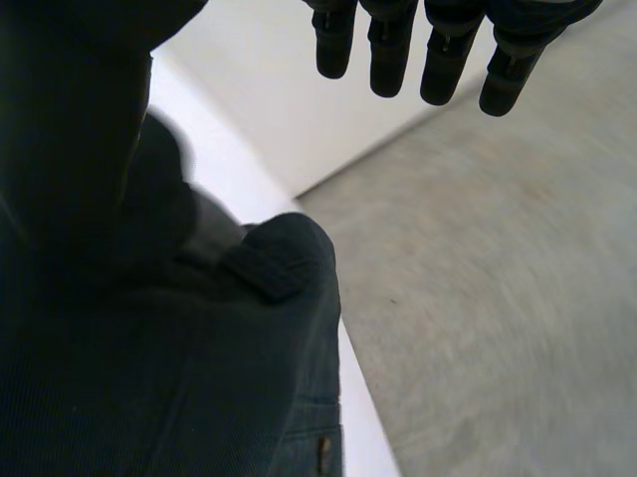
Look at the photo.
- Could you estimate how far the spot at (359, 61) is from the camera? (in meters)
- 0.757 meters.
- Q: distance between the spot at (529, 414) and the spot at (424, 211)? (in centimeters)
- 38.2 centimeters.
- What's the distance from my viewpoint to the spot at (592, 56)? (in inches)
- 29.4 inches.
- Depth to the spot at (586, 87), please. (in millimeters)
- 718 millimeters.
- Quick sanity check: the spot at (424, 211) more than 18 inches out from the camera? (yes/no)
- Yes.
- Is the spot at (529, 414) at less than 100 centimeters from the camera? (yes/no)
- Yes.
